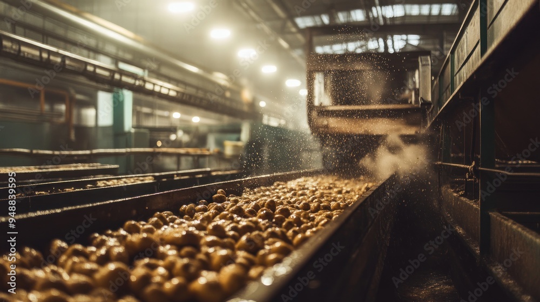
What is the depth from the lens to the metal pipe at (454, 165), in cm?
331.2
